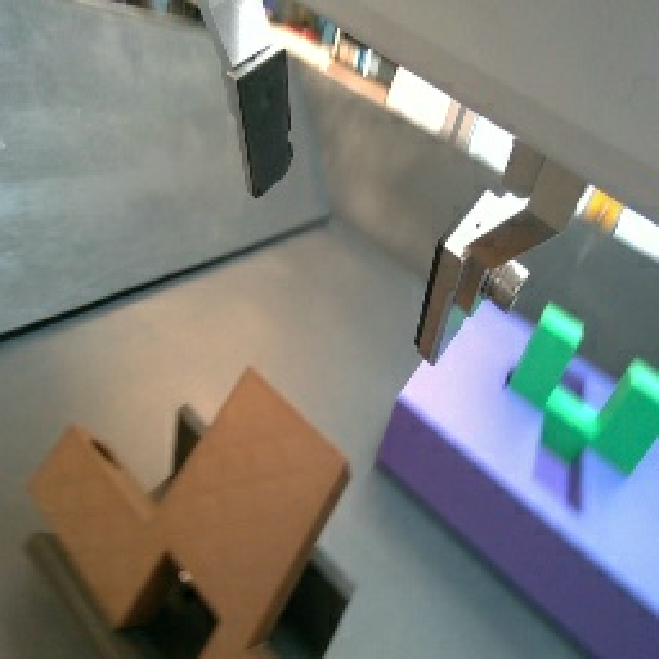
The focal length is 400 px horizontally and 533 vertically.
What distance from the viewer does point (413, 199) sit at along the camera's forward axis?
0.568 metres

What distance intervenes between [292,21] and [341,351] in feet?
3.753

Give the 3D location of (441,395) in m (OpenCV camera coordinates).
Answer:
(0.091, 0.038, 0.308)

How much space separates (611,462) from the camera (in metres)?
0.316

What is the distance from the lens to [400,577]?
258 millimetres

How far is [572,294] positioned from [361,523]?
37.9 centimetres

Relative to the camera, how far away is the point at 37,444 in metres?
0.241

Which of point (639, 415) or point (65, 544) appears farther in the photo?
point (639, 415)

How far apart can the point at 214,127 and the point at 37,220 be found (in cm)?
22.0

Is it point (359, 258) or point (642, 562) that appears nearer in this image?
point (642, 562)

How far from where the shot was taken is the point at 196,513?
17.6 cm

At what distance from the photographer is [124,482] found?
19.5 cm

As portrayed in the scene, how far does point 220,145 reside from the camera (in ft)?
1.540

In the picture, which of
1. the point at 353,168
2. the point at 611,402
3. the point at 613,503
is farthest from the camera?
the point at 353,168

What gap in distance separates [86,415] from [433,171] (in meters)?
0.469

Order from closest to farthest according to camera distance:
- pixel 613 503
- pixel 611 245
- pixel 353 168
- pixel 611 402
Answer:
pixel 613 503 → pixel 611 402 → pixel 611 245 → pixel 353 168

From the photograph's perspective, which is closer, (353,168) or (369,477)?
(369,477)

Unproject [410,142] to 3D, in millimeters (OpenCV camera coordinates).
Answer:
(124, -196, 560)

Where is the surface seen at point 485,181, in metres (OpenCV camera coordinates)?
(0.212, -0.144, 0.520)

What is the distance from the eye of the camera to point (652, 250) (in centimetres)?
45.6

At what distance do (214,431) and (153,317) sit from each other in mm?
193

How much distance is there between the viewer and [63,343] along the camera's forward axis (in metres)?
0.299

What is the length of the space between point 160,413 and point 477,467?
222 millimetres
